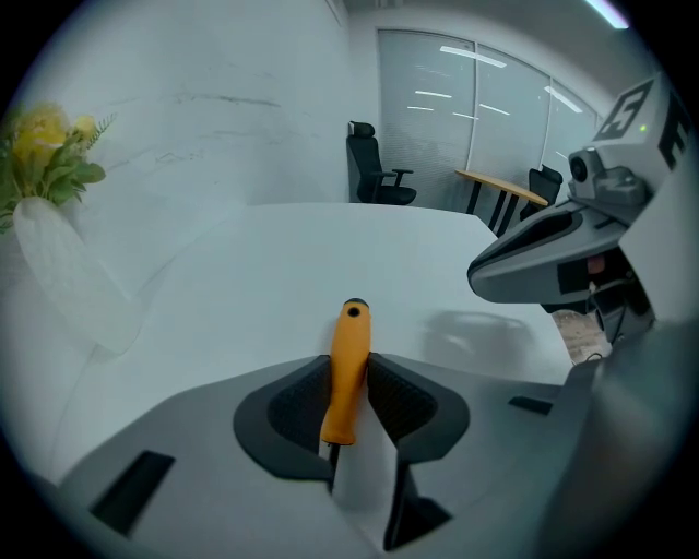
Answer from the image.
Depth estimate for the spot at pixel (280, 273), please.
0.192 m.
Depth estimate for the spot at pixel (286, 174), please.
0.581 m.
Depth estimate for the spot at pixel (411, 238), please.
0.243 m.
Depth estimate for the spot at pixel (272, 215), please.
0.332 m.
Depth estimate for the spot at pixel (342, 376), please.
0.096 m.
